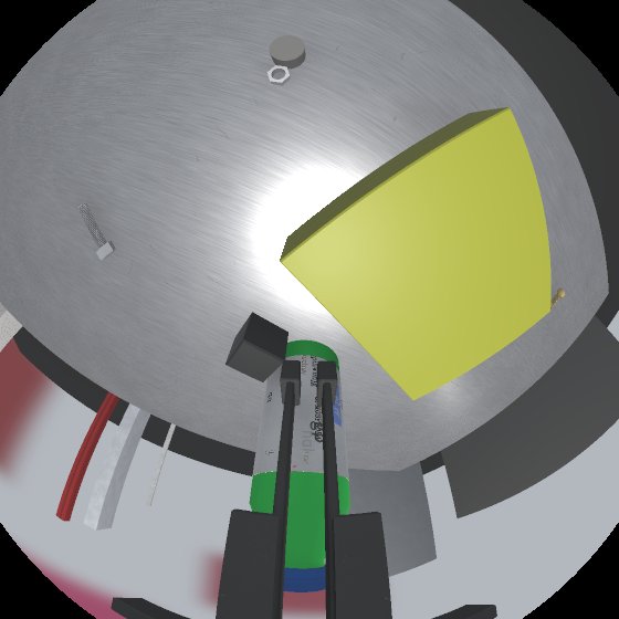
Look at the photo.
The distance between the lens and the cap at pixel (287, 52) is 2 inches.
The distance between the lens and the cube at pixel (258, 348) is 5 inches.
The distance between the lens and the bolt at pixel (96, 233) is 4 inches.
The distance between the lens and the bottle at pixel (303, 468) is 4 inches.
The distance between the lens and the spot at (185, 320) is 6 inches.
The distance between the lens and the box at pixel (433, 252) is 4 inches.
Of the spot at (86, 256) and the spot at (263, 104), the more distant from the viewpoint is the spot at (86, 256).
